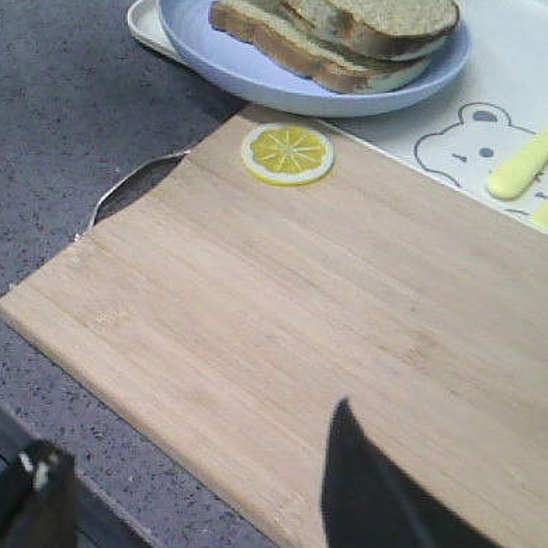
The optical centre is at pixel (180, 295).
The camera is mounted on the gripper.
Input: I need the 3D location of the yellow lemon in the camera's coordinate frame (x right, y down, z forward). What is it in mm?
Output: (65, -89, 436)
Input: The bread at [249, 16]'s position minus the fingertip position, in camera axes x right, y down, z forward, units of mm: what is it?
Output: (46, -232, 382)
